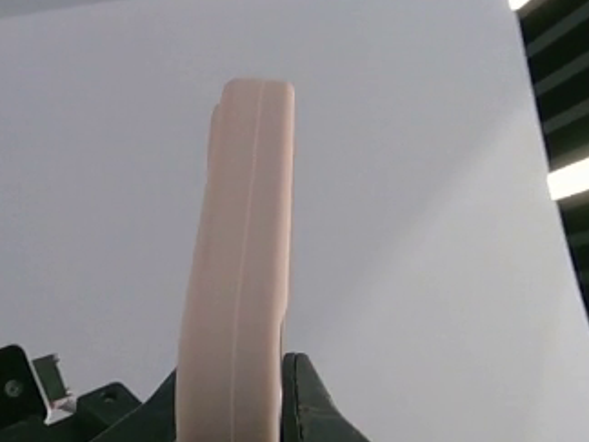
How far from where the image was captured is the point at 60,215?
31.92 inches

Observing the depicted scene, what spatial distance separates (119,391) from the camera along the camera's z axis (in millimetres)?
310

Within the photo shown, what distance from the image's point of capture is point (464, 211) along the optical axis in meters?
0.952

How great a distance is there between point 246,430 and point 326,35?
2.937ft

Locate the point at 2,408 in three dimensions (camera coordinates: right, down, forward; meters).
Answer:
(-0.135, 0.087, 0.321)

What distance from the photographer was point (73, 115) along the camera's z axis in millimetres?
835

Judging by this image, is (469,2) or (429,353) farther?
(469,2)

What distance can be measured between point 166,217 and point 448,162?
14.88 inches

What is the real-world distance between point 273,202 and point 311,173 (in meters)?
0.807

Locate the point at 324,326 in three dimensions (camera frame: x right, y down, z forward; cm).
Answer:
(3.6, 13.0, 87.2)

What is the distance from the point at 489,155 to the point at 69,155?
54.2 centimetres

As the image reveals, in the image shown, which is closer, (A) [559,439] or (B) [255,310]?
(B) [255,310]

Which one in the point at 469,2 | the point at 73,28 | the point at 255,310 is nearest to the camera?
the point at 255,310

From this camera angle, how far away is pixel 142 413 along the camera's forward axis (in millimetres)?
102

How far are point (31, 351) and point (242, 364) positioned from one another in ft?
2.505

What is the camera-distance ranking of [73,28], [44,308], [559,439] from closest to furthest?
[44,308] → [73,28] → [559,439]

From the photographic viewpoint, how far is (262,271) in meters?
0.087

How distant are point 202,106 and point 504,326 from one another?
480 mm

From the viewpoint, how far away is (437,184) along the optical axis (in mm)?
947

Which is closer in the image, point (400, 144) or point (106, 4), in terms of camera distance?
point (106, 4)

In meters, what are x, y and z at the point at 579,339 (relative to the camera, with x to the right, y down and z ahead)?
(0.386, 0.161, 0.966)

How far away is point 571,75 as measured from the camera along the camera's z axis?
2.732 meters

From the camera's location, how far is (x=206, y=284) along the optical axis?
3.37 inches
